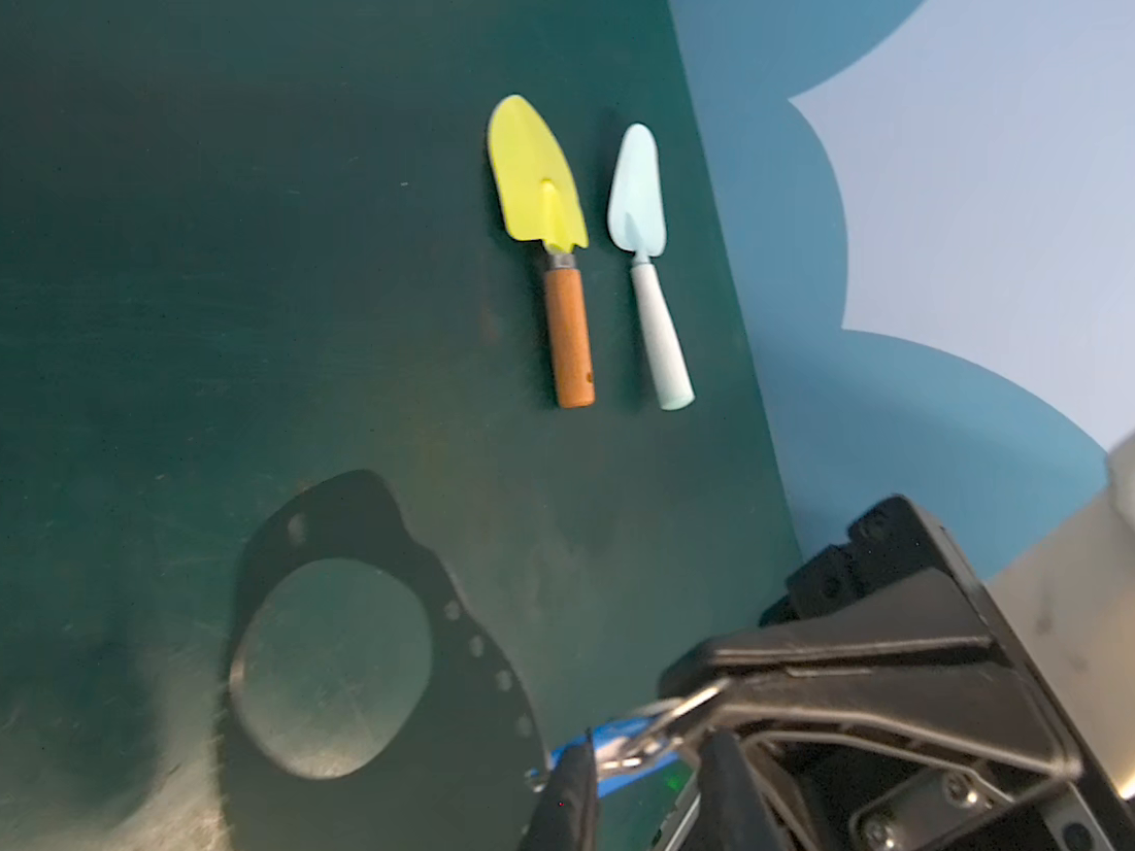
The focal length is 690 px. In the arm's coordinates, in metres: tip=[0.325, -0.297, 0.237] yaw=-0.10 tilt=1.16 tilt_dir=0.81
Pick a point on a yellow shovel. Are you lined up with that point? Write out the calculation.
Yellow shovel: pixel (535, 179)
Going straight down, the gripper lands at: (48, 704)
Error right in the picture: about 0.173 m
Error up in the picture: about 0.262 m
Picture right, in the arm's axes = (cos(yaw), sin(yaw)) = (cos(-0.10), sin(-0.10)) = (0.995, -0.100)
Picture up, in the arm's axes = (-sin(yaw), cos(yaw)) = (0.100, 0.995)
Move = error right * picture right + error up * picture up = 0.173 * (0.995, -0.100) + 0.262 * (0.100, 0.995) = (0.198, 0.243) m
New position = tip + move = (0.325, -0.297) + (0.198, 0.243) = (0.523, -0.054) m
Distance to move = sqrt(0.198^2 + 0.243^2) = 0.313 m
Lined up (within 0.02 m)? 0.313 >= 0.02, so no
